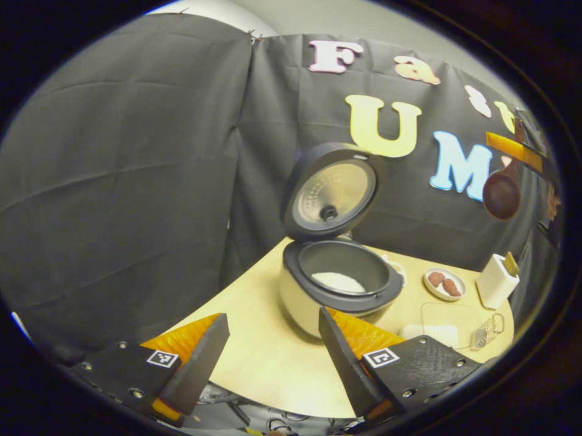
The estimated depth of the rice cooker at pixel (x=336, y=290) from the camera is 31.0 centimeters.
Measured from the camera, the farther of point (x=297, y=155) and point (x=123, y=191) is point (x=297, y=155).
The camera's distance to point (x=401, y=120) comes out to 65.2 centimeters.
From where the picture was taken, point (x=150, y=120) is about 50.0 centimeters away.
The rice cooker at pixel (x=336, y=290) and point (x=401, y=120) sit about 83.6 centimeters from each other.
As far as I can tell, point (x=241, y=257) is 110.9 centimeters from the camera.
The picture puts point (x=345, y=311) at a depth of 27.5 centimeters.
